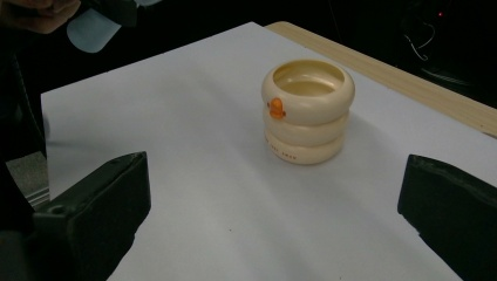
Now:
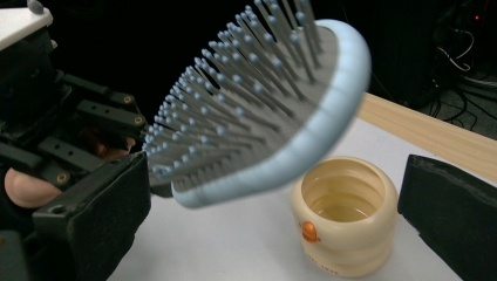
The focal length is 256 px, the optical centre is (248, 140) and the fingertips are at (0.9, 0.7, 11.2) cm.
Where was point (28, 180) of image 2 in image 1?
out of view
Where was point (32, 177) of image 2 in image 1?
out of view
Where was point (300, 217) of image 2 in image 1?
[269, 96]
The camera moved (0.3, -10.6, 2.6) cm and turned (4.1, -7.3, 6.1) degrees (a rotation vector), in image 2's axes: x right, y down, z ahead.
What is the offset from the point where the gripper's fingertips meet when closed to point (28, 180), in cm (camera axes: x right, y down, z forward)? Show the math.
Match in image 1: out of view, so can't triangulate
Estimated depth ≈ 15.6 cm
Right of the camera = (x − centre x) × depth ÷ focal length = (28 − 248) × 15.6 ÷ 256 = -13.4 cm
Down from the camera = (y − centre y) × depth ÷ focal length = (180 − 140) × 15.6 ÷ 256 = 2.4 cm
Offset = (right, down, depth) − fingertips = (-13.4, 2.4, 15.6) − (0.9, 0.7, 11.2) = (-14.3, 1.7, 4.4) cm
Is that point where the fingertips would close? no
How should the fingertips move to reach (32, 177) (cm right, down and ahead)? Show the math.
Match in image 1: out of view, so can't triangulate
Estimated depth ≈ 15.6 cm
Right of the camera = (x − centre x) × depth ÷ focal length = (32 − 248) × 15.6 ÷ 256 = -13.2 cm
Down from the camera = (y − centre y) × depth ÷ focal length = (177 − 140) × 15.6 ÷ 256 = 2.3 cm
Offset = (right, down, depth) − fingertips = (-13.2, 2.3, 15.6) − (0.9, 0.7, 11.2) = (-14.1, 1.6, 4.4) cm
Is that point where the fingertips would close? no
